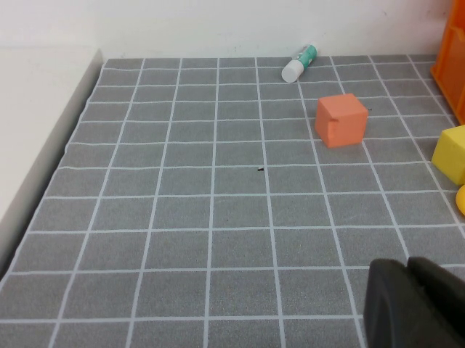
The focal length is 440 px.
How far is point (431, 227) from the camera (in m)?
0.35
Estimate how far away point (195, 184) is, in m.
0.40
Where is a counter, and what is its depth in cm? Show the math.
Location: (182, 218)
Edges: (41, 201), (453, 200)
Apparent size = √((453 - 41)² + (201 - 200)²) = 412 px
Actual size ≈ 35.2 cm
Distance = focal length · actual size / apparent size = 440 · 35.2 / 412 = 37.6 cm
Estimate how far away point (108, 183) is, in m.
0.40
